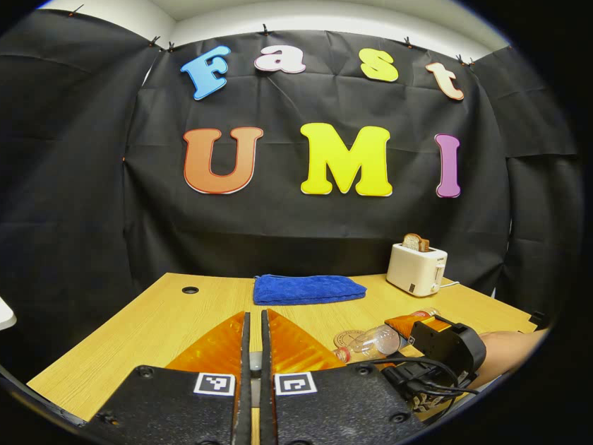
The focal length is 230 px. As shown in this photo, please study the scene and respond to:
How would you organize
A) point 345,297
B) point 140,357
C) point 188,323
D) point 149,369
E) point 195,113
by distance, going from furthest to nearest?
point 195,113 > point 345,297 > point 188,323 > point 140,357 > point 149,369

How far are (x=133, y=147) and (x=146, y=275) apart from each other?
0.599 meters

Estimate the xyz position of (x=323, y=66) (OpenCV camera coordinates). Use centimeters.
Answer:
(16.1, -78.4, 77.6)

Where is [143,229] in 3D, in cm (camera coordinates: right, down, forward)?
(-57.9, 3.3, 71.8)

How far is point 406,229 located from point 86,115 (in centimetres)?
128.8

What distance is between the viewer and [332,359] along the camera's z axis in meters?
0.087

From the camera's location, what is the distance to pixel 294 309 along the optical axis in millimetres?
559

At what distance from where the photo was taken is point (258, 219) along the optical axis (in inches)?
29.54

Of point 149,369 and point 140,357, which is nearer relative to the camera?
point 149,369

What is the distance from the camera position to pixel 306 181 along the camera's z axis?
0.762 m

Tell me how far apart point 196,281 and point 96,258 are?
394mm

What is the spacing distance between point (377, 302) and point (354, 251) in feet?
0.796

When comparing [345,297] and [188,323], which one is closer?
[188,323]

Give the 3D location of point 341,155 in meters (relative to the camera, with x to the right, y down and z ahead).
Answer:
(0.166, -0.269, 0.763)

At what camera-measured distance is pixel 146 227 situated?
2.367 ft

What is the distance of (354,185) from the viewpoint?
769 mm

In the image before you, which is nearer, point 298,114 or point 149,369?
point 149,369

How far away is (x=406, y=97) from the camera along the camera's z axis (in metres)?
0.780

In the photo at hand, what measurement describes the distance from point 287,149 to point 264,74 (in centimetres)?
43.3

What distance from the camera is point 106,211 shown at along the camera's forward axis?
0.599m

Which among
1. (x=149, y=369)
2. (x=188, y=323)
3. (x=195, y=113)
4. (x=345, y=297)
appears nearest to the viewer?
(x=149, y=369)

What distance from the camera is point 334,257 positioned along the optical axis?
2.560ft

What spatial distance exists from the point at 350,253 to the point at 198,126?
31.49 inches
